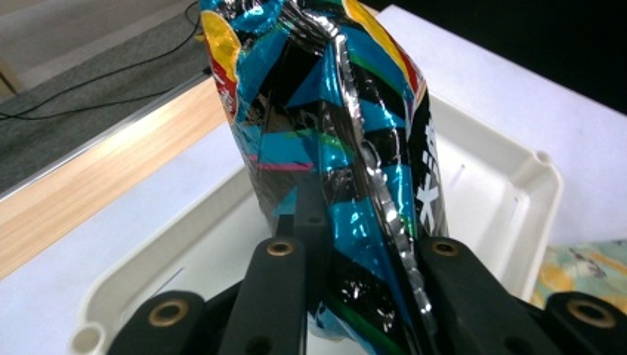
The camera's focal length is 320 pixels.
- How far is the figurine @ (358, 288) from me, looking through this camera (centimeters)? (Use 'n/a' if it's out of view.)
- n/a
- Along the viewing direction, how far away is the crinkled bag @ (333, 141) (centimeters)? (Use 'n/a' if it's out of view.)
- 8.5 cm
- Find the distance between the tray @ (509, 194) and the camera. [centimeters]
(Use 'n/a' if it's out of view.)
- 29.4 cm
